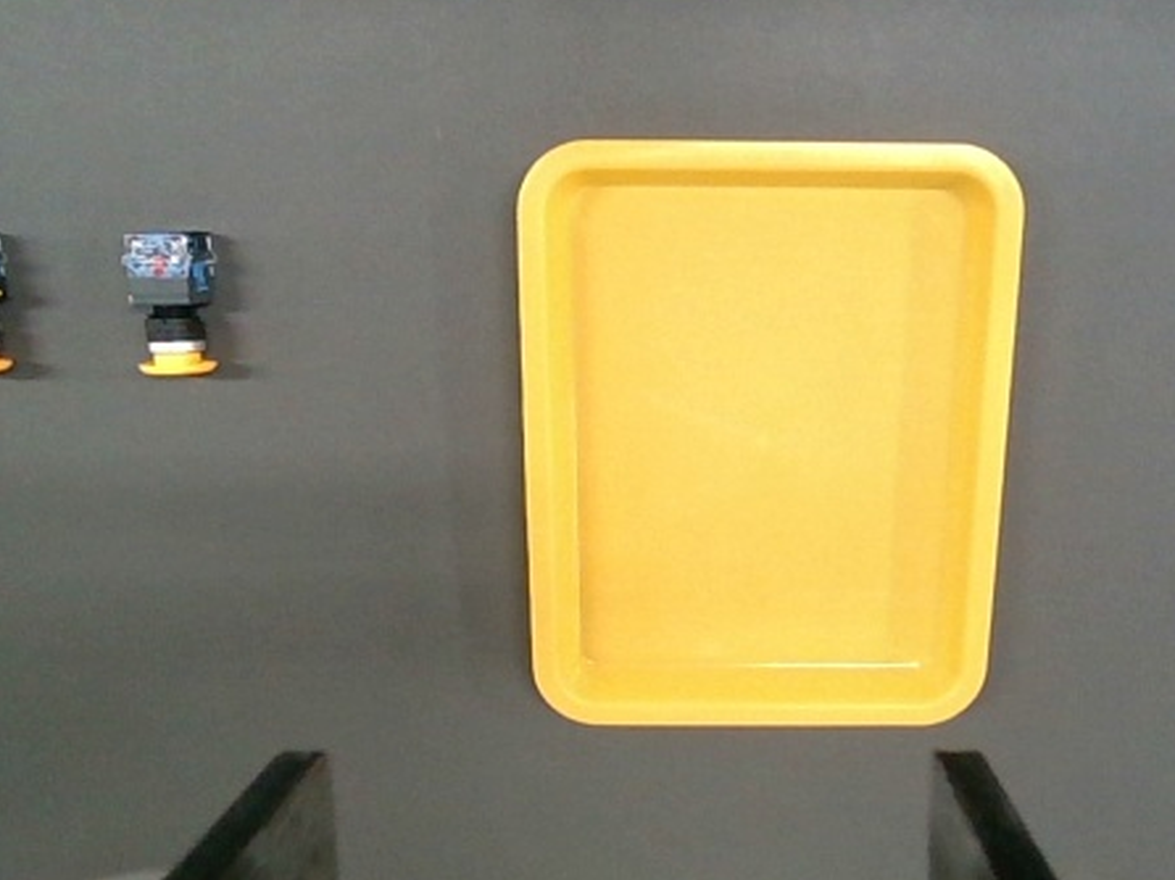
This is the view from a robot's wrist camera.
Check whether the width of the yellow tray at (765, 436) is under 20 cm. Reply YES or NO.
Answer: NO.
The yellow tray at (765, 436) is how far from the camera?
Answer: 587 mm.
